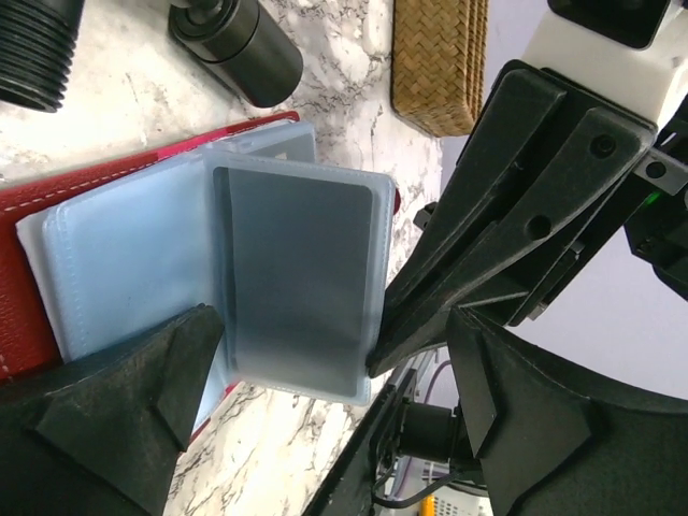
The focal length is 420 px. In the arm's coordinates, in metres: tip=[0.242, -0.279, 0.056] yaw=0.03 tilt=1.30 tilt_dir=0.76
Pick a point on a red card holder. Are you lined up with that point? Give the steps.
Red card holder: pixel (29, 352)
Where the gripper would land, going straight down: (313, 315)
Gap right in the image ≈ -0.073 m
Gap up in the image ≈ 0.008 m (measured in the arm's xy plane; from this camera angle, the point appears below the landing spot)
Image right, in the arm's axes = (cos(yaw), sin(yaw)) = (cos(0.03), sin(0.03)) = (1.000, 0.030)
Image up, in the arm's axes = (-sin(yaw), cos(yaw)) = (-0.030, 1.000)
Move = gap right × image right + gap up × image up = -0.073 × (1.000, 0.030) + 0.008 × (-0.030, 1.000) = (-0.073, 0.006) m
New position = tip + move = (0.242, -0.279) + (-0.073, 0.006) = (0.169, -0.273) m
Length of the move = √((-0.073)² + 0.006²) = 0.073 m
Lined up (within 0.02 m)? 0.073 ≥ 0.02, so no
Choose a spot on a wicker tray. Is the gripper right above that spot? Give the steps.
Wicker tray: pixel (441, 34)
Where the gripper would land, going straight down: (313, 315)
Gap right in the image ≈ 0.243 m
Gap up in the image ≈ 0.169 m
Image right, in the arm's axes = (cos(yaw), sin(yaw)) = (cos(0.03), sin(0.03)) = (1.000, 0.030)
Image up, in the arm's axes = (-sin(yaw), cos(yaw)) = (-0.030, 1.000)
Move = gap right × image right + gap up × image up = 0.243 × (1.000, 0.030) + 0.169 × (-0.030, 1.000) = (0.238, 0.176) m
New position = tip + move = (0.242, -0.279) + (0.238, 0.176) = (0.480, -0.103) m
Length of the move = √(0.238² + 0.176²) = 0.296 m
Lined up (within 0.02 m)? 0.296 ≥ 0.02, so no
